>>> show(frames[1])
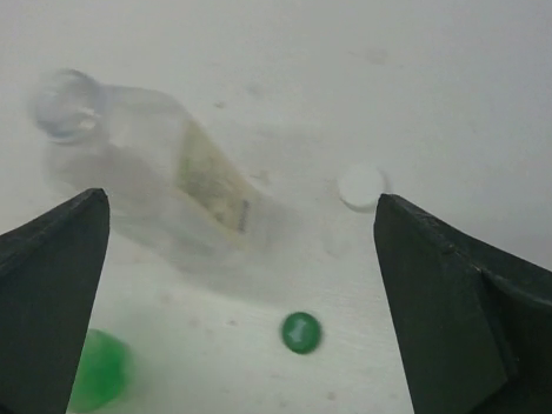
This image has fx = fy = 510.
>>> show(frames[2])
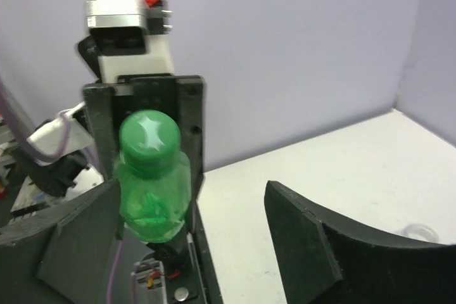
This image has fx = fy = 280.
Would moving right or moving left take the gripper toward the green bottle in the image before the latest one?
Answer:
Left.
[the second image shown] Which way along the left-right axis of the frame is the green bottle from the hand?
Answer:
Left.
